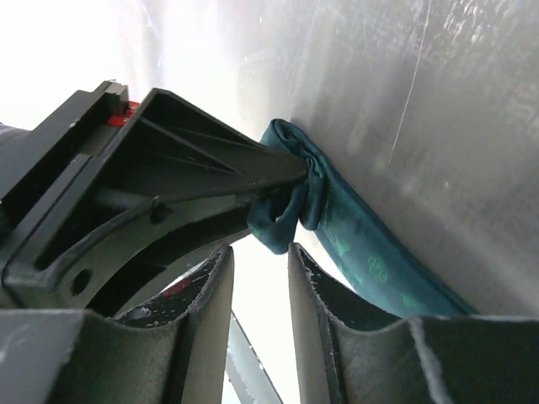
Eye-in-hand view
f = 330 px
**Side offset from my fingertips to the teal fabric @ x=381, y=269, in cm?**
right by 5.2

